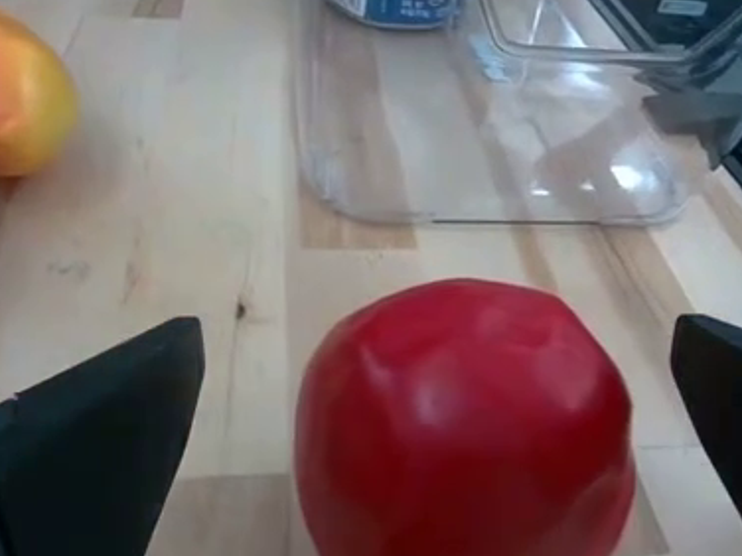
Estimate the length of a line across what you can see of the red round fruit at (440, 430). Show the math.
Actual span ≈ 6.0 cm
Endpoints: (296, 430), (628, 430)
Span in pixels = 628 - 296 = 332 px
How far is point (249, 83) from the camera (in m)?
0.27
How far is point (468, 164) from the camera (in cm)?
20.5
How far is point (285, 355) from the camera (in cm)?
17.6
